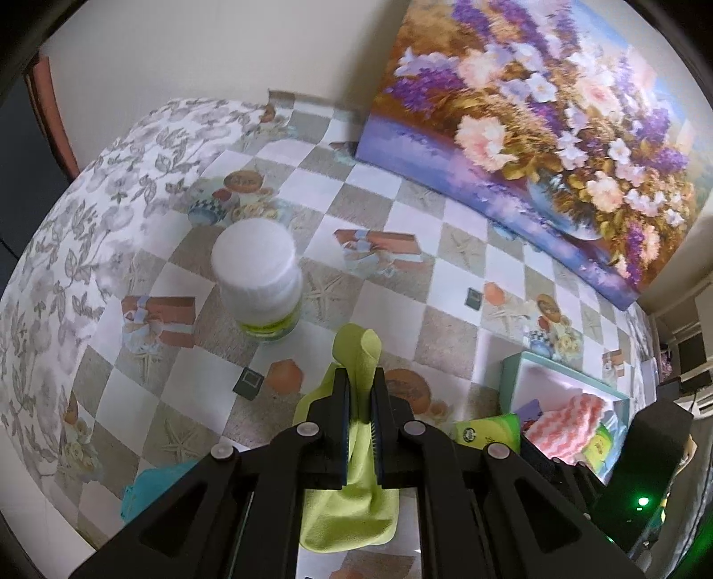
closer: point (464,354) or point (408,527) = point (408,527)
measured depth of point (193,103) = 37.4 cm
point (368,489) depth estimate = 11.8 cm
